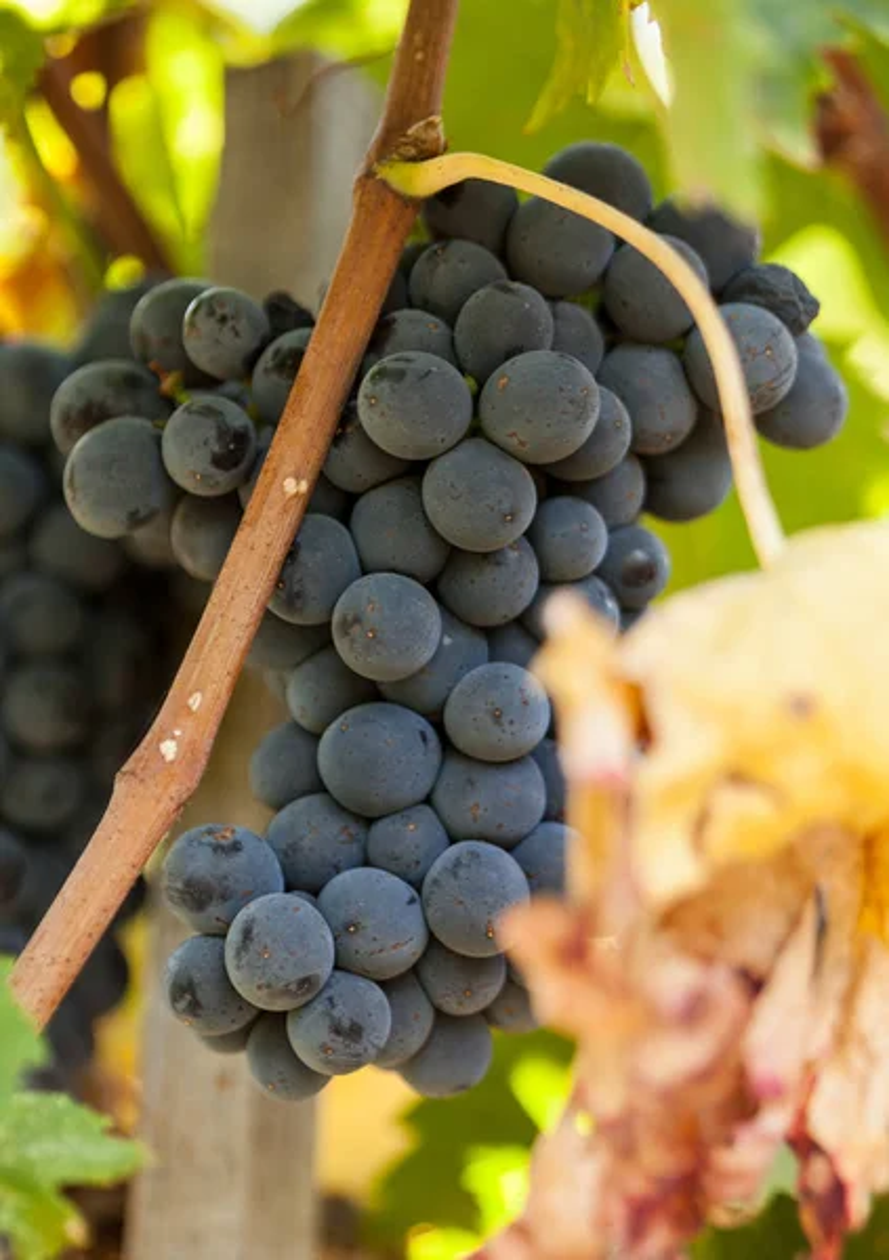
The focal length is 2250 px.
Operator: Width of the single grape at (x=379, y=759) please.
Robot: Maybe 1.5 cm.
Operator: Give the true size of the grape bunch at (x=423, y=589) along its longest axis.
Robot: It measures roughly 13.7 cm.
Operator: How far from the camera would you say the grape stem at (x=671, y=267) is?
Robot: Roughly 26.5 cm from the viewpoint.
